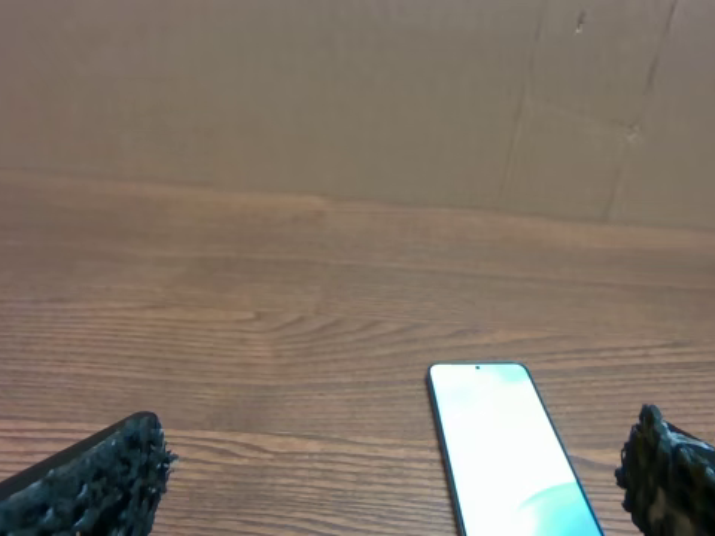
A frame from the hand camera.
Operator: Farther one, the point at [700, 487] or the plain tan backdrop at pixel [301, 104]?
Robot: plain tan backdrop at pixel [301, 104]
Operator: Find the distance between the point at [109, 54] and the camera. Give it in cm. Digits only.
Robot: 53
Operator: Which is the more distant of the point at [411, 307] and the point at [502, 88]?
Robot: point at [502, 88]
